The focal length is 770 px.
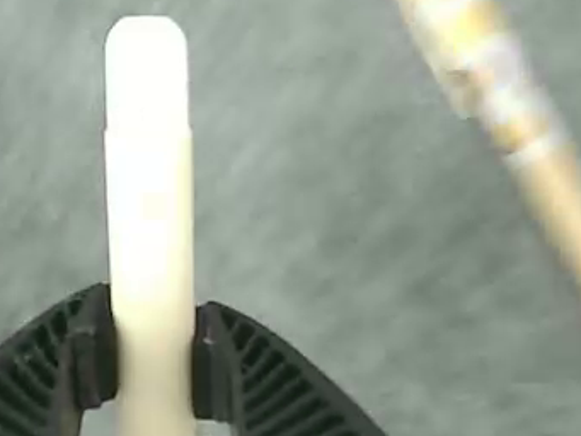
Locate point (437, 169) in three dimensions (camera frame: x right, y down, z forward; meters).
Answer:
(0.041, -0.014, 0.219)

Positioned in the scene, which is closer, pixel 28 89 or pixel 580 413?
pixel 28 89

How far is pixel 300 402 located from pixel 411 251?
0.12 m

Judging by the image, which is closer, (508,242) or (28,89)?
(28,89)

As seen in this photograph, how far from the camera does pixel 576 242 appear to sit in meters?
0.23

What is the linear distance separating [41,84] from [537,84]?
136 millimetres

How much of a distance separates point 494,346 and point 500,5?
0.10 m

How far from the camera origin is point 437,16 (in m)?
0.21

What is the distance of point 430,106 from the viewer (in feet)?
0.71

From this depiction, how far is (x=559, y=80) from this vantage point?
8.82 inches

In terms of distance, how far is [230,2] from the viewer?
0.20 meters

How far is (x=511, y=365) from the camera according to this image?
230mm

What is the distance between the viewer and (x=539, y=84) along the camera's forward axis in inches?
8.76

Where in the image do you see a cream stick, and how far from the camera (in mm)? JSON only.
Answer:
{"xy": [149, 159], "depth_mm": 115}

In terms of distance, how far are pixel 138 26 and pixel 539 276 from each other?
154mm

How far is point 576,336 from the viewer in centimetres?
23.3

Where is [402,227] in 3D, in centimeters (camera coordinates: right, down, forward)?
(3.1, 0.3, 21.9)

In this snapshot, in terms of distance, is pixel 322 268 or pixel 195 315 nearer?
pixel 195 315
